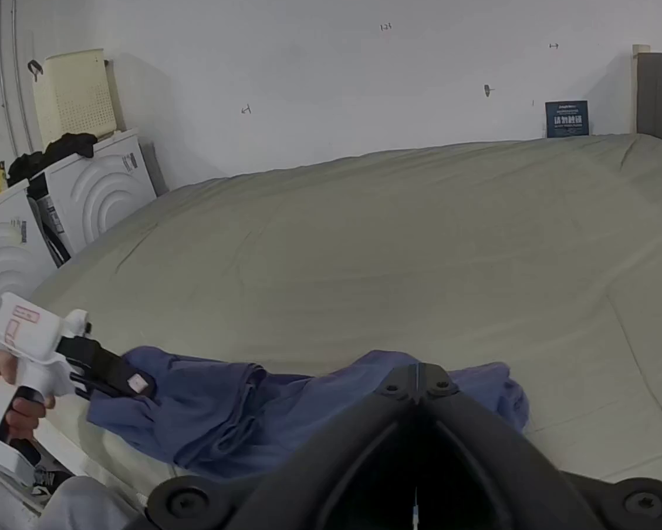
Pixel <625, 13> lies at roughly 62 cm from the camera.
The Euclidean distance from pixel <227, 350> to pixel <625, 13> measures 157 cm.
The distance between the lens and pixel <227, 350> is 44 cm.
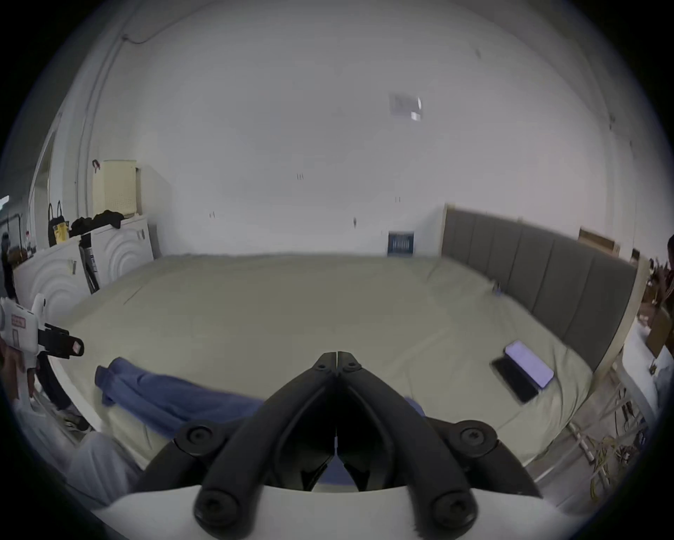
Pixel <194, 168> lies at roughly 108 cm from the camera.
The Euclidean distance from pixel <201, 246> to pixel <194, 168> measures 59 cm.
The distance between the lens and pixel <243, 369> is 38 cm.
